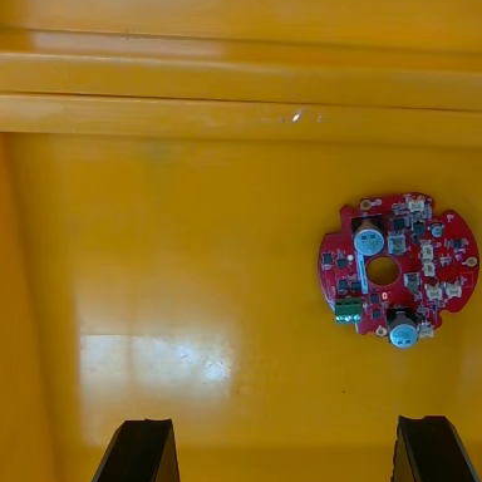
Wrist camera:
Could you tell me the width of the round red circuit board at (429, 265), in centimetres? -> About 8.6 centimetres.
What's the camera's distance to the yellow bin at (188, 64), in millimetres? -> Looks like 187 millimetres.
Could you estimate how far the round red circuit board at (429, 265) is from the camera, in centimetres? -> About 27.7 centimetres.
